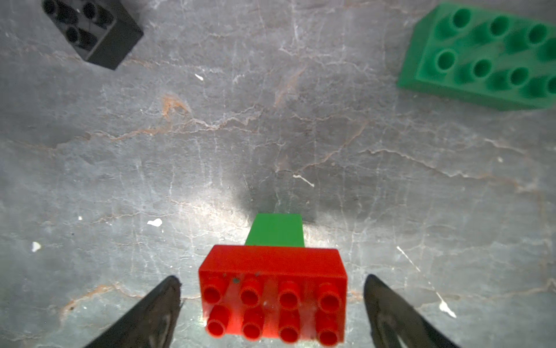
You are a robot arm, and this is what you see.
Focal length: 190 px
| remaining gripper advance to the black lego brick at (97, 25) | 6.7 cm |
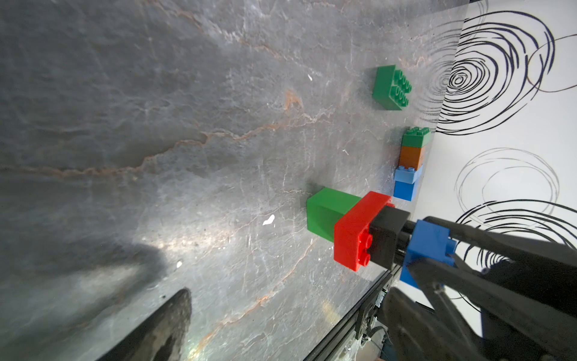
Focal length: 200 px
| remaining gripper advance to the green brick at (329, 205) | 8.2 cm |
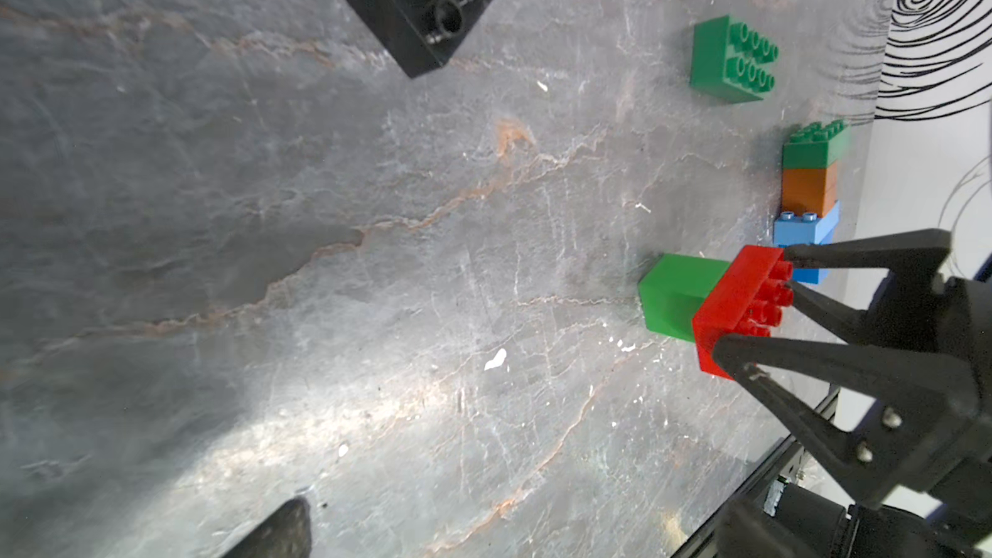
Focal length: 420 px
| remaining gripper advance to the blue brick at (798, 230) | 26.9 cm |
